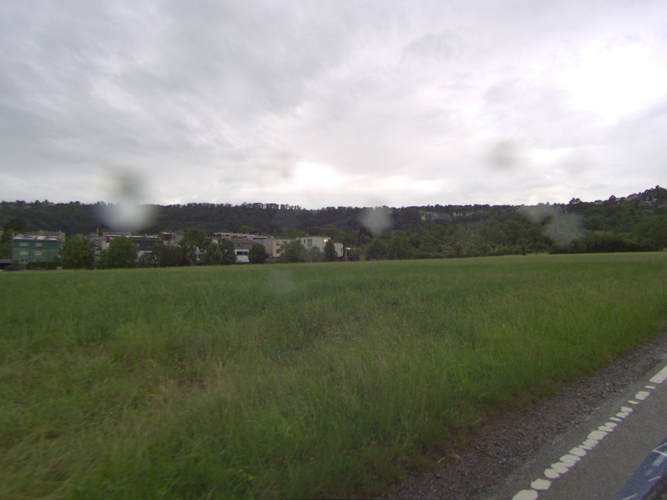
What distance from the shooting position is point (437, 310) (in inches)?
291

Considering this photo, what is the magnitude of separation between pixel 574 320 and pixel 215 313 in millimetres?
6080

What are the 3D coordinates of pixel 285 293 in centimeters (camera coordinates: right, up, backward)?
(-103, -91, -899)

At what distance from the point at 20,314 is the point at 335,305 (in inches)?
195

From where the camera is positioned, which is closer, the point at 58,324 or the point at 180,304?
the point at 58,324

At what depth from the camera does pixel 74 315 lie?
6.29m

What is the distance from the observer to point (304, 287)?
10.2m

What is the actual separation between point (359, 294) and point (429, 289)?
1726 millimetres

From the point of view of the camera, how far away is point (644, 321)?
7539mm

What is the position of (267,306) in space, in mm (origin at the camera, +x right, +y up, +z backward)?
(-1294, -1077, -8186)

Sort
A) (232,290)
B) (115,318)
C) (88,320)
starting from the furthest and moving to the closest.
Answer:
(232,290)
(115,318)
(88,320)

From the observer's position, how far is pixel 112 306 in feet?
23.1

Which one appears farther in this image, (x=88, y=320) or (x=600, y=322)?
(x=600, y=322)

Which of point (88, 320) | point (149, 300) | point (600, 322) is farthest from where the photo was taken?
point (149, 300)

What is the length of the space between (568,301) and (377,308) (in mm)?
3945

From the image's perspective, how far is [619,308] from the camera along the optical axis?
8076 millimetres

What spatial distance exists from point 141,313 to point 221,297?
5.35ft

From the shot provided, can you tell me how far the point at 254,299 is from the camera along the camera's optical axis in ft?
27.5

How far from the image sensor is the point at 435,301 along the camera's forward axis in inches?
306

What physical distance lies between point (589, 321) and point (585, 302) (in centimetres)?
104

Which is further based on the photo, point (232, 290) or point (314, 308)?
point (232, 290)

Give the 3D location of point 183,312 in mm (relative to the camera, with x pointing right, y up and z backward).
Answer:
(-2539, -1019, -7002)

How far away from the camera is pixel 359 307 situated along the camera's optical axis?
7.77m
